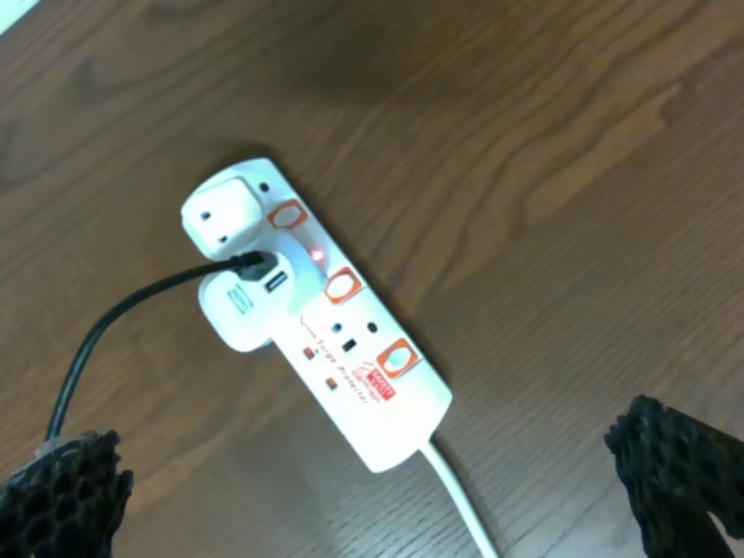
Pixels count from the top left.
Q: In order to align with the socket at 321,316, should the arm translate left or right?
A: left
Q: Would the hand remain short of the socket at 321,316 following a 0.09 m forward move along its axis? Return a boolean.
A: True
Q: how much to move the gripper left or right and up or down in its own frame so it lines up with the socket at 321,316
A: 0.018 m to the left and 0.076 m down
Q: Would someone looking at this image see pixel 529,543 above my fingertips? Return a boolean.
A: False
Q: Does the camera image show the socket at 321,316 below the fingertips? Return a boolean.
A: False
